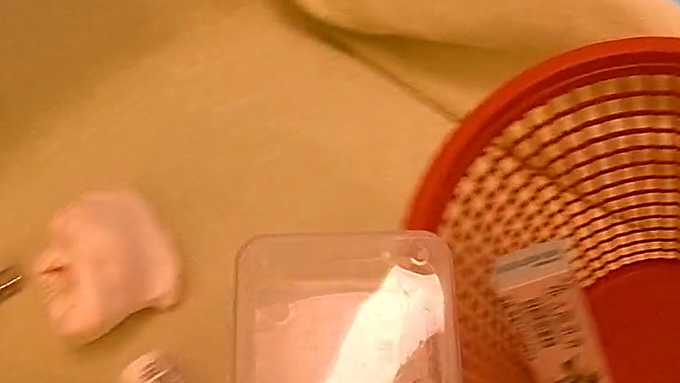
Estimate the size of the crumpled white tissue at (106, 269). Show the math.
Actual size ≈ 6.8 cm
Endpoints: (75, 198), (128, 317)
Size in pixels = √((128 − 75)² + (317 − 198)²) = 130 px
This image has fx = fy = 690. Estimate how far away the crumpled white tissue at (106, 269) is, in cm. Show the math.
Distance = focal length × actual size ÷ size in pixels = 690 × 6.8 ÷ 130 = 36.1 cm
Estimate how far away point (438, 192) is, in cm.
28.5
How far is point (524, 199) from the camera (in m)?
0.330
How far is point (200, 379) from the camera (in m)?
0.352
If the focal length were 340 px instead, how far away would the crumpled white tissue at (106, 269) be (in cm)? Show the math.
Distance = focal length × actual size ÷ size in pixels = 340 × 6.8 ÷ 130 = 17.8 cm
